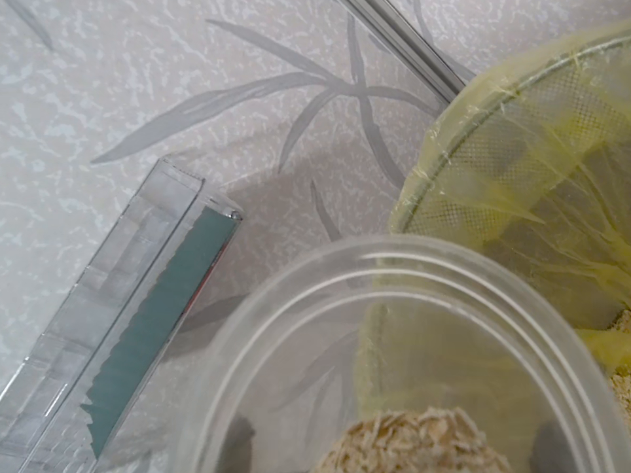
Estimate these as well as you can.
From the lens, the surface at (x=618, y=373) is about 37.6 centimetres away.
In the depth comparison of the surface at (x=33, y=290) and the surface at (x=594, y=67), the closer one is the surface at (x=594, y=67).
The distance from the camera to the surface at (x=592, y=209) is 30.8 centimetres.
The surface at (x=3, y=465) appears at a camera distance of 50.8 centimetres.
